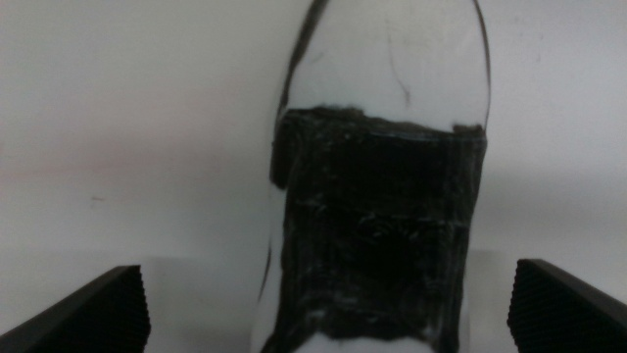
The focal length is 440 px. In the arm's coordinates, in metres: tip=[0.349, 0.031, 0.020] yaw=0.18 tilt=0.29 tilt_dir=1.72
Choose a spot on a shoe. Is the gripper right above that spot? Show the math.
Shoe: at (377, 196)
Spot straight below the gripper: (331, 279)
Offset right in the picture ≈ 0.007 m
Offset up in the picture ≈ 0.031 m
Picture right, in the arm's axes = (cos(yaw), sin(yaw)) = (cos(0.18), sin(0.18)) = (0.984, 0.179)
Picture up, in the arm's axes = (-sin(yaw), cos(yaw)) = (-0.179, 0.984)
Move = offset right · picture right + offset up · picture up = 0.007 · (0.984, 0.179) + 0.031 · (-0.179, 0.984) = (0.001, 0.032) m
Goal = tip + move = (0.349, 0.031) + (0.001, 0.032) = (0.350, 0.063) m
Distance to move = √(0.001² + 0.032²) = 0.032 m
Lined up (within 0.02 m)? 0.032 ≥ 0.02, so no
